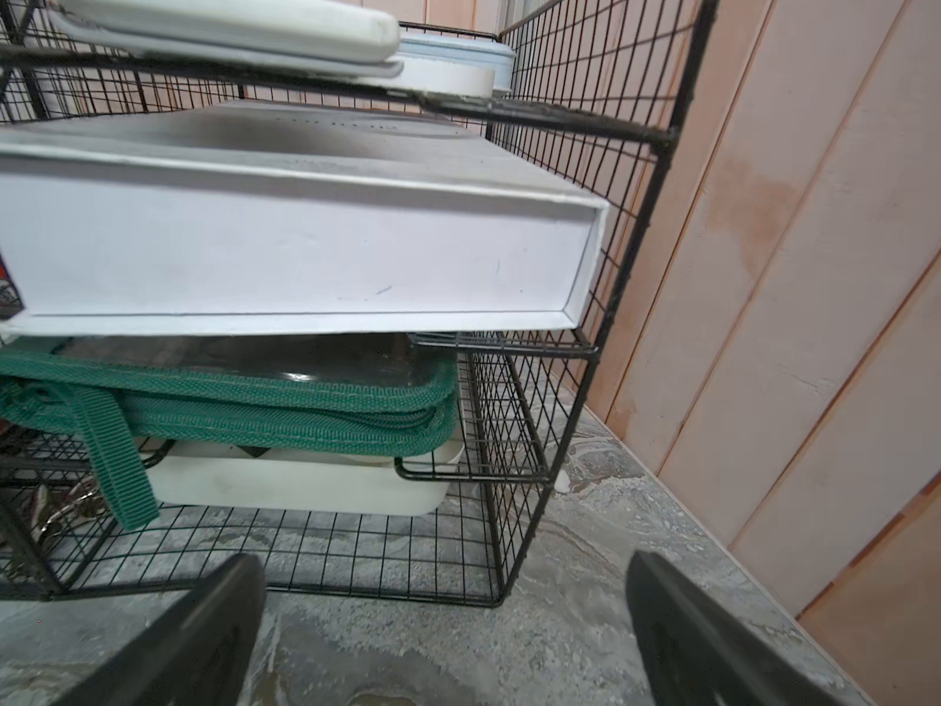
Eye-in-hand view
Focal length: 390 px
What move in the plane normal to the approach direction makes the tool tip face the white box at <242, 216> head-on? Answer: 5.8 centimeters left, 7.0 centimeters up
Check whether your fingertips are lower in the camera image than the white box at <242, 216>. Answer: yes
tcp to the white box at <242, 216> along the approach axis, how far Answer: roughly 4.9 centimeters
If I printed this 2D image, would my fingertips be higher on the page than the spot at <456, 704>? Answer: yes
